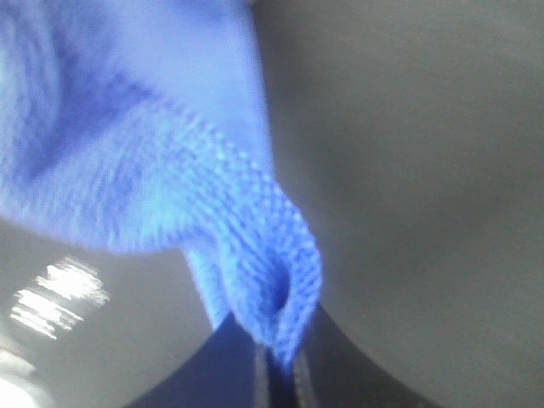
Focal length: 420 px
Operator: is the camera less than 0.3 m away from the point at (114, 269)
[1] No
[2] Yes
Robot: 1
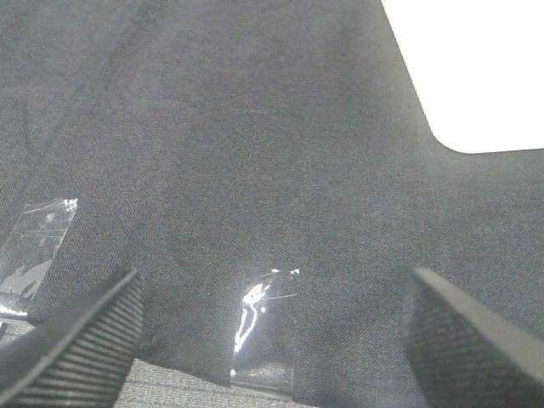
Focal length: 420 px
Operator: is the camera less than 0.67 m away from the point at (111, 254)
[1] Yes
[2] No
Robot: 1
